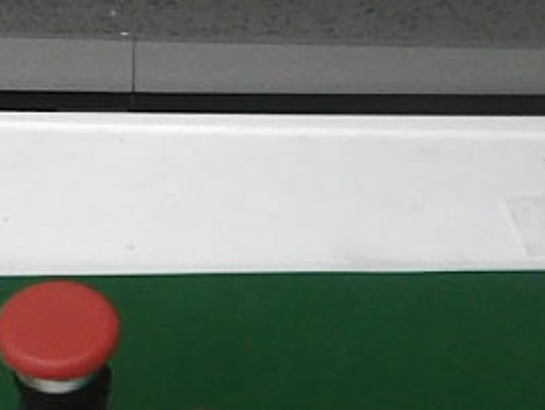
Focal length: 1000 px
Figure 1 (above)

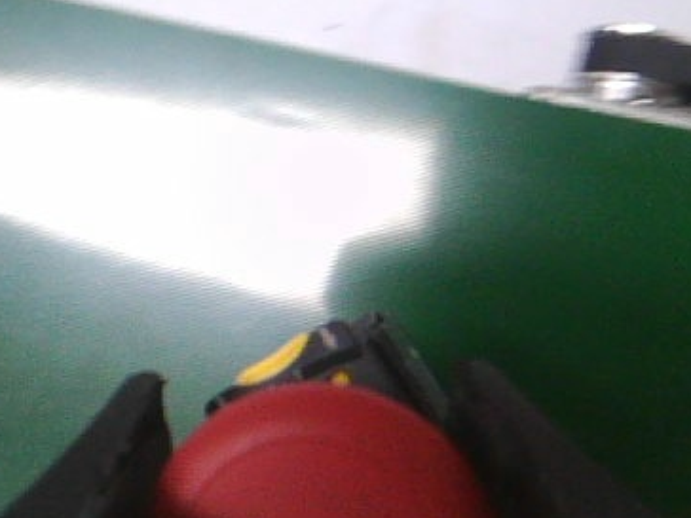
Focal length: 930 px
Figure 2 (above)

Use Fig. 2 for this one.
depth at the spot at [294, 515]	9.5 cm
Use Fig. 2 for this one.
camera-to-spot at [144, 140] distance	21.8 cm
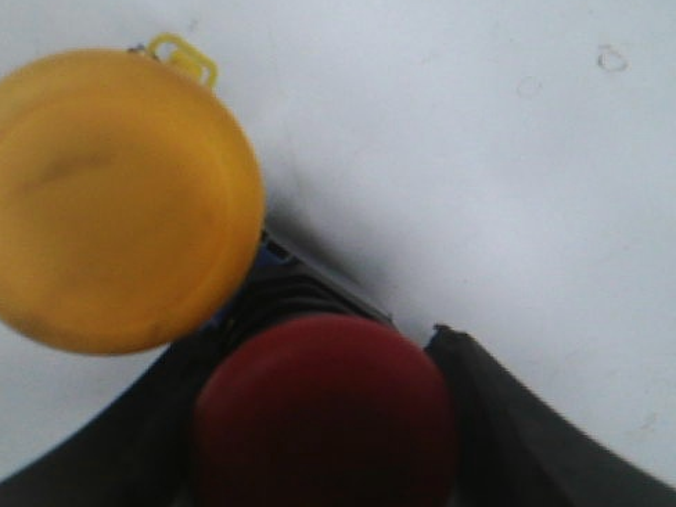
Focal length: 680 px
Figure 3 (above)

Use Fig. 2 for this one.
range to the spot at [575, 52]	28.2 cm
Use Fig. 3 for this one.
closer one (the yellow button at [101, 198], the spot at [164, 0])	the yellow button at [101, 198]
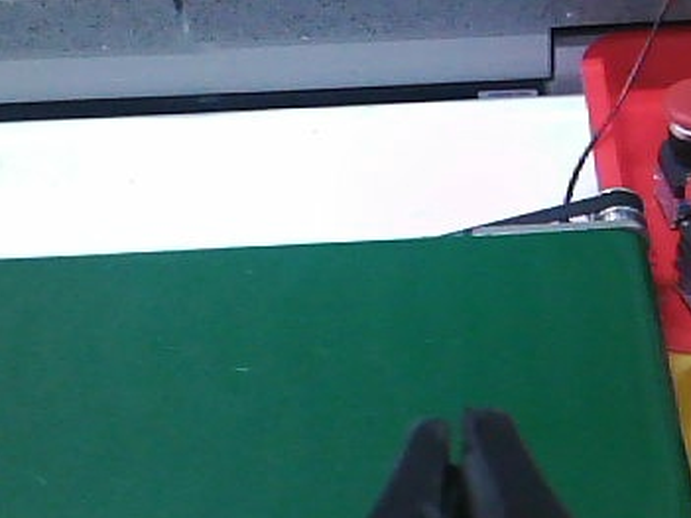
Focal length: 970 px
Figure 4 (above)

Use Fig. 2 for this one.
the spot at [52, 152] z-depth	22.0 cm
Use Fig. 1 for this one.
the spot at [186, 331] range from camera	39.7 cm
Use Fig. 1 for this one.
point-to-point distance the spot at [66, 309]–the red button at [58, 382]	2.4 cm
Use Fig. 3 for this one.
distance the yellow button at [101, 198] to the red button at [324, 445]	4.5 cm
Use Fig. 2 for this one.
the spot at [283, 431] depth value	9.7 cm
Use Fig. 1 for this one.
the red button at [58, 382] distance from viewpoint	30.7 cm
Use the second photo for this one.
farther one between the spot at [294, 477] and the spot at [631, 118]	the spot at [631, 118]
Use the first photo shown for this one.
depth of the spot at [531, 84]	63.5 cm
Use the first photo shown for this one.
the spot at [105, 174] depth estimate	56.4 cm
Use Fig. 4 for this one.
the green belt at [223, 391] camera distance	39.8 cm
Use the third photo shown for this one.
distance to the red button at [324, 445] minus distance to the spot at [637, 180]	-9.1 cm
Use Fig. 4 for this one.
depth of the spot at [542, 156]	57.4 cm
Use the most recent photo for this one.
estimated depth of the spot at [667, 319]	46.7 cm
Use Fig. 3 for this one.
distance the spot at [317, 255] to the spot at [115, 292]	8.9 cm
